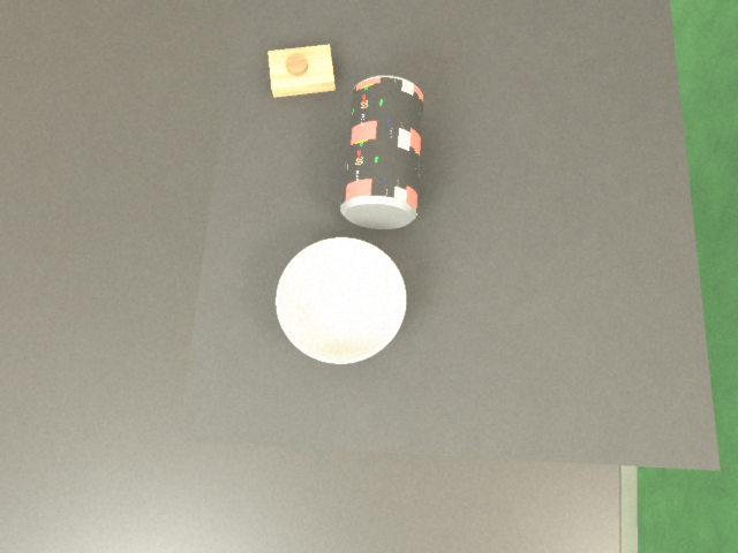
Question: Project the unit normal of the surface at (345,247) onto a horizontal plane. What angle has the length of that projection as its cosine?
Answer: About 14°

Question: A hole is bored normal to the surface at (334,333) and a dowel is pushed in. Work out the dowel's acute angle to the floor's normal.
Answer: About 0°

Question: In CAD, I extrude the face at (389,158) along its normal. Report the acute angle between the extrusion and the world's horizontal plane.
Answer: About 80°

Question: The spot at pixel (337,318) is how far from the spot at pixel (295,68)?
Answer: About 24.5 centimetres

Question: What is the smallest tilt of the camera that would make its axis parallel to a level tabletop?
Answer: About 73°

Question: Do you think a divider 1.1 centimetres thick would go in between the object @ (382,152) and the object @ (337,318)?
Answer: Yes

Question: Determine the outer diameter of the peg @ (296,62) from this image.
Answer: About 2.1 centimetres

